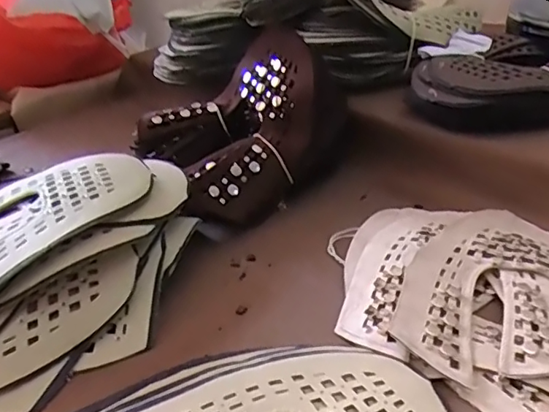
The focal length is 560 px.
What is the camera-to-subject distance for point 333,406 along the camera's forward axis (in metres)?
0.39

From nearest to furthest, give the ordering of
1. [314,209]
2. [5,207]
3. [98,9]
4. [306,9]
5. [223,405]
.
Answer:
[223,405]
[5,207]
[314,209]
[306,9]
[98,9]

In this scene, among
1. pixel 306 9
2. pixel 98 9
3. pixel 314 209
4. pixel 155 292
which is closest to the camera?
pixel 155 292

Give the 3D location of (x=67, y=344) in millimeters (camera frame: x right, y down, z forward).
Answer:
(-170, 114, 457)

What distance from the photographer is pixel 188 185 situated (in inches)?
22.06

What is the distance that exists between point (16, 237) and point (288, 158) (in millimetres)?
292

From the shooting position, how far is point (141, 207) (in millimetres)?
513

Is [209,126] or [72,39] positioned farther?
[72,39]

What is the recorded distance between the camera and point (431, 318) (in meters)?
0.45

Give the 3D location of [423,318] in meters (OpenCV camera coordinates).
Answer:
(0.121, 0.091, 0.449)

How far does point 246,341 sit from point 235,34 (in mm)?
475

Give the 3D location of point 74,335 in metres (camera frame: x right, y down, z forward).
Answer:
(-0.166, 0.108, 0.461)

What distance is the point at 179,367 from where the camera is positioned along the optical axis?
1.444 ft

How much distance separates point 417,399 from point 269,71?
0.41 m

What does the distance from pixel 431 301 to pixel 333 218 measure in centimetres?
18.1

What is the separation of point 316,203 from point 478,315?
236mm

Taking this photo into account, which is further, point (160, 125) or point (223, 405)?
point (160, 125)

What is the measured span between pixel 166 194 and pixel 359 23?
339 mm

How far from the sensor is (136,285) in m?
0.49

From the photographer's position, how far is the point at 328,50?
0.69 m

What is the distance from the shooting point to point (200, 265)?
549 millimetres

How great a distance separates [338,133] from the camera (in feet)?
2.19

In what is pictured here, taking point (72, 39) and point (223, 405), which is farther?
point (72, 39)
